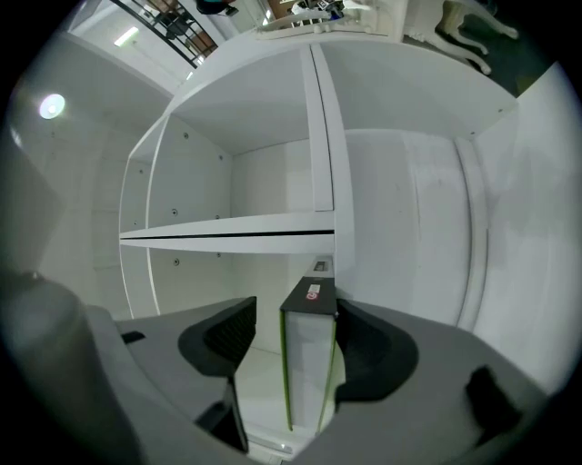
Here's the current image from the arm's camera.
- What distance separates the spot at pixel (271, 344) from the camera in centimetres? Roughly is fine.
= 38
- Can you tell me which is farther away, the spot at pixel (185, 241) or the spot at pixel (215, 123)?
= spot at pixel (215, 123)
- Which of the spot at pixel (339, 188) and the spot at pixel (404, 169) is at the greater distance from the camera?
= spot at pixel (404, 169)
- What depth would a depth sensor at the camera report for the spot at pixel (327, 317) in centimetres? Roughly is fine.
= 7
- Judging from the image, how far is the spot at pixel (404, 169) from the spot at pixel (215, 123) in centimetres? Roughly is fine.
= 51
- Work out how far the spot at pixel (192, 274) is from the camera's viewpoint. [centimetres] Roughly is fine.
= 27
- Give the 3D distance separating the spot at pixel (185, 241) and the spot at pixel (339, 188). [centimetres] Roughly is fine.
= 18
